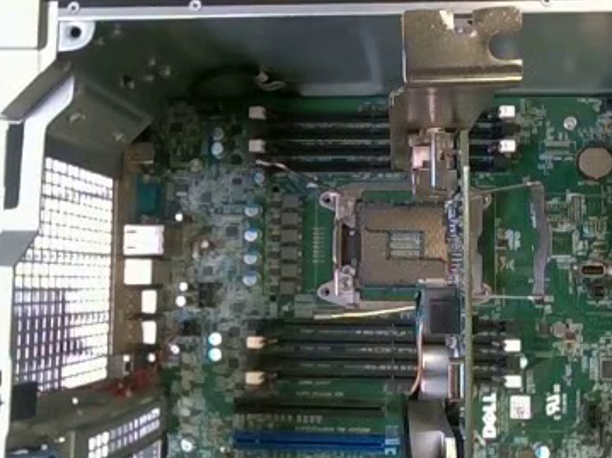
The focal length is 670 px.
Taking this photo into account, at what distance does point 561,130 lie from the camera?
38.4cm

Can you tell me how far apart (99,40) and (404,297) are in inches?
8.37

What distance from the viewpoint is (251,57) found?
34.9 cm

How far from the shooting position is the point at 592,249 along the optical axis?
0.373 meters

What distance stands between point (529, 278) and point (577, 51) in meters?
0.137

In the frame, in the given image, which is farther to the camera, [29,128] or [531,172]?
[531,172]

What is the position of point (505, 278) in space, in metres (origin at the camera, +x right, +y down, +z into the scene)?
(0.116, 0.029, 0.381)

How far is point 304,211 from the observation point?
1.344ft

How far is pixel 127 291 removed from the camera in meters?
0.401

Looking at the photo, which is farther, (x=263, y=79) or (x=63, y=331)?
(x=263, y=79)

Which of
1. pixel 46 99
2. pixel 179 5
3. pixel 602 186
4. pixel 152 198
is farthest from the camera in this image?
pixel 152 198

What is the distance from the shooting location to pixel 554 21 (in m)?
0.253

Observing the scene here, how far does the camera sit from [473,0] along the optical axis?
247mm

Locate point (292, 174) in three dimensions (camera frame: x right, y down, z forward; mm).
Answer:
(-7, -33, 413)

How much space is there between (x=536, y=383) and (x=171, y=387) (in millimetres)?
218

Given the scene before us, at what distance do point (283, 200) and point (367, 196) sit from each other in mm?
50

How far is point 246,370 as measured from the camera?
0.408 m

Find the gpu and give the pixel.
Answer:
(459,263)
